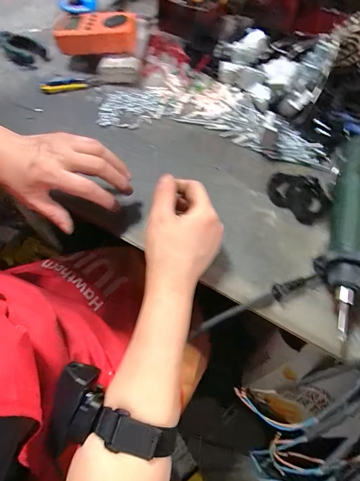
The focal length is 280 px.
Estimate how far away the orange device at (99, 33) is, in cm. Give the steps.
Edge pixels: (52, 34), (136, 31)
True span ≈ 13.6 cm
Apparent span = sqrt((136 - 52)^2 + (34 - 31)^2) = 84 px
Depth = focal length * true span / apparent span = 280 * 13.6 / 84 = 45.3 cm
